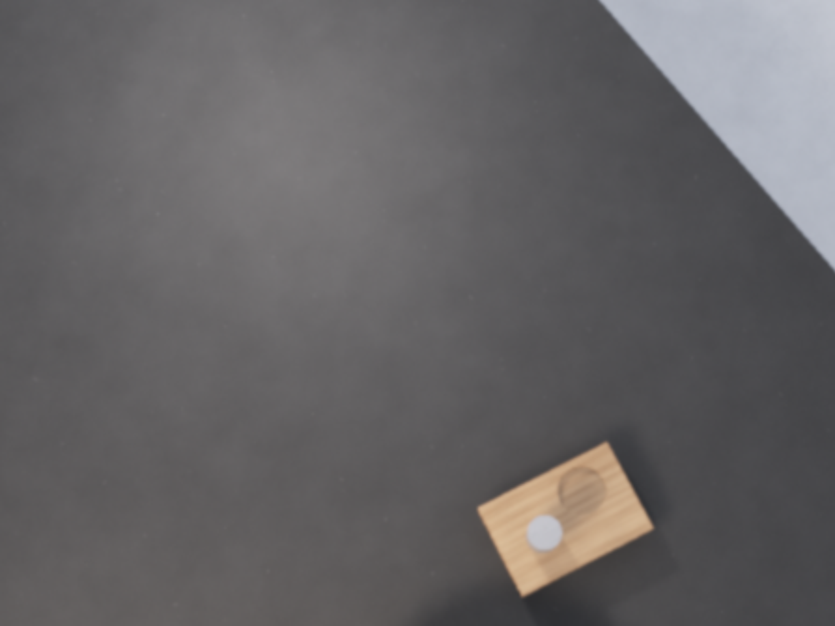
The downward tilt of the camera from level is 73 deg.
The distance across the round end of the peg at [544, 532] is 2.6 cm.
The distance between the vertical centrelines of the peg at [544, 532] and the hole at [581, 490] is 4.9 cm.
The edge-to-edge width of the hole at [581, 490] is 3.9 cm.
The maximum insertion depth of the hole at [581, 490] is 0.5 cm.
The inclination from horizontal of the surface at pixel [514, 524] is 0 deg.
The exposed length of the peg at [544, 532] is 4.4 cm.
